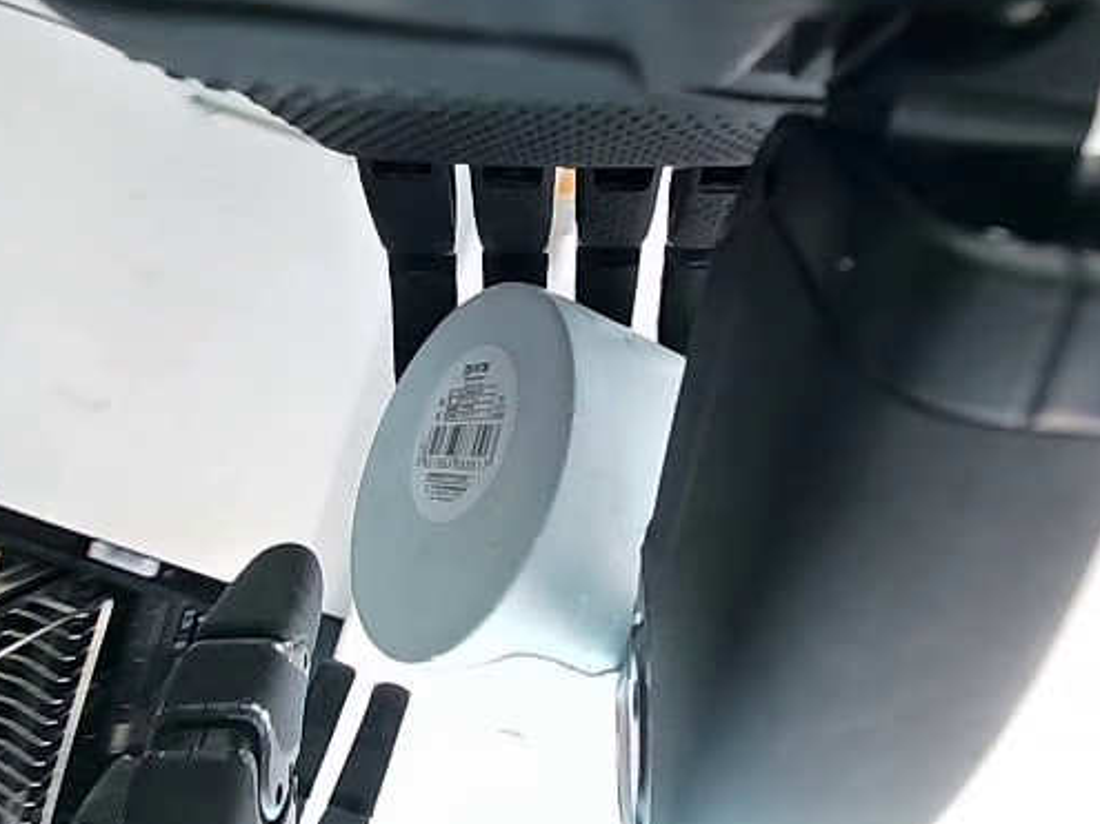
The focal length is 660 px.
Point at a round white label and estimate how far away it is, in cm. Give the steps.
Position in the image: (465, 425)
Opposite edges: (434, 521), (493, 346)
Span in pixels = √((493 − 434)² + (521 − 346)²) = 185 px
True span ≈ 3.3 cm
Depth = focal length × true span ÷ span in pixels = 660 × 3.3 ÷ 185 = 11.8 cm
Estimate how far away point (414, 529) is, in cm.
12.2
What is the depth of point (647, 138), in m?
0.11
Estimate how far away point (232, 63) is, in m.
0.07
